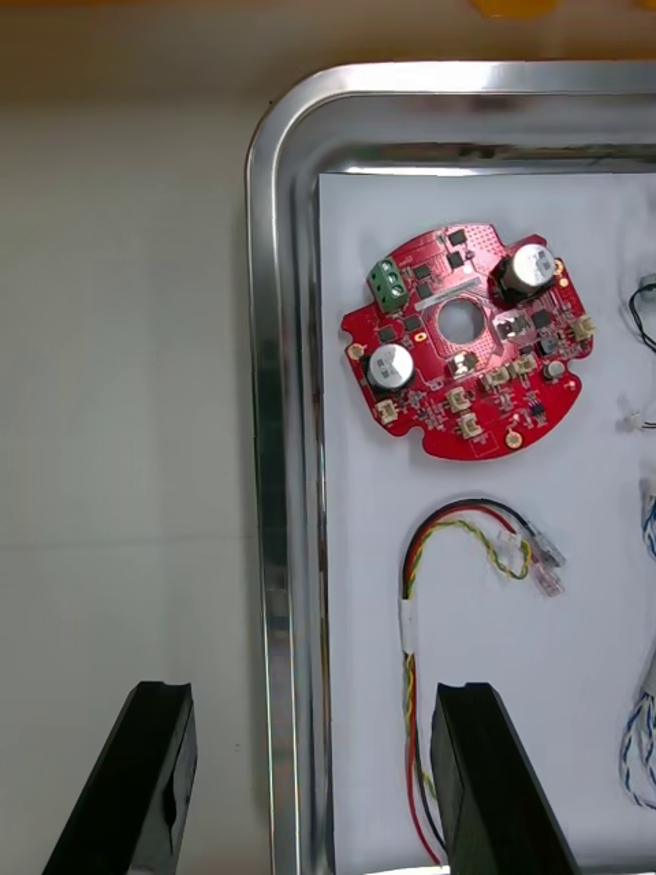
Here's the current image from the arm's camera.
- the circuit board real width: 9.1 cm
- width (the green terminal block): 1.2 cm
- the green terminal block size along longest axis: 1.8 cm
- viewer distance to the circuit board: 20.3 cm
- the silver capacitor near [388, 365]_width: 1.6 cm
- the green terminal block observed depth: 20.0 cm
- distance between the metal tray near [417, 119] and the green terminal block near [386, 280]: 5.7 cm
